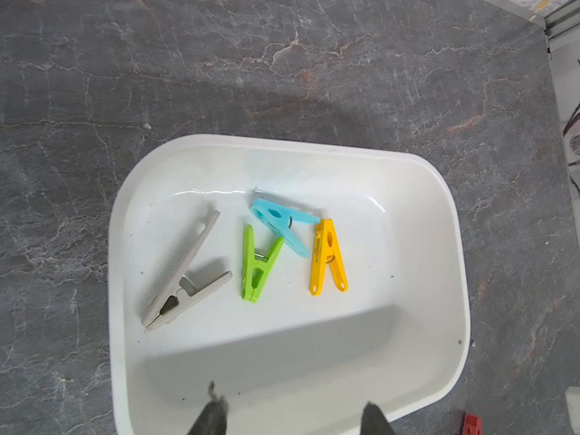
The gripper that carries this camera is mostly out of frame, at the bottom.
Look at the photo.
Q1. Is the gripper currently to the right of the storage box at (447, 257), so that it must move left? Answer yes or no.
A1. No

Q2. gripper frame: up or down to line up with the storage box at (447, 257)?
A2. down

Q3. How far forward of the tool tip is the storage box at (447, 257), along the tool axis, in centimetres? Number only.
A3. 16.4

